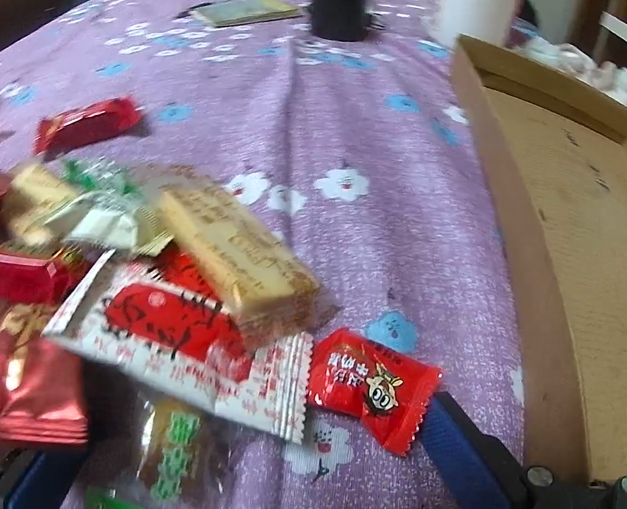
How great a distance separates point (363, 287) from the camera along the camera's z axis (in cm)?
14.3

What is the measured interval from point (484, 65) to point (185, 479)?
0.33 meters

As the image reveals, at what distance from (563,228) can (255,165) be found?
0.17 m

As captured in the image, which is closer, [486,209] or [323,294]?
[323,294]

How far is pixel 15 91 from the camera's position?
0.716 ft

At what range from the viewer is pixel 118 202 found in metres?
0.12

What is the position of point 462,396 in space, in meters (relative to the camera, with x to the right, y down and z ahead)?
(0.054, 0.048, 0.120)

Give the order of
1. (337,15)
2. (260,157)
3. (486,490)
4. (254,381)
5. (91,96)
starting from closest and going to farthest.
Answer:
(486,490) → (254,381) → (260,157) → (91,96) → (337,15)

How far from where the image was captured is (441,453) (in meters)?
0.09

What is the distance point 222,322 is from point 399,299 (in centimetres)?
6.9

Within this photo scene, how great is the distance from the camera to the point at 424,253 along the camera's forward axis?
15.8cm

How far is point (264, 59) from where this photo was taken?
0.848 feet

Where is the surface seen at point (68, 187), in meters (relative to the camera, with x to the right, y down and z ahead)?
(-0.108, -0.032, 0.142)

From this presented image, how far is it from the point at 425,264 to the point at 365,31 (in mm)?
290

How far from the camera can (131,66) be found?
0.806ft

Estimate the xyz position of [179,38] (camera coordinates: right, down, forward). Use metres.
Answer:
(-0.114, -0.200, 0.290)

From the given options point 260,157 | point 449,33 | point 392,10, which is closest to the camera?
point 260,157

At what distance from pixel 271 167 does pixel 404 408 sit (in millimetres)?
125

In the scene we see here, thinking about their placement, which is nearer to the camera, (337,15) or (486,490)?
(486,490)

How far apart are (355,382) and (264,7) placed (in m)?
0.41

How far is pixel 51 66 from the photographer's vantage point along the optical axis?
0.810 ft

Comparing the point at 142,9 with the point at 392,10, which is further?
the point at 392,10

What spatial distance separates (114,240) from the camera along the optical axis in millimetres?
117
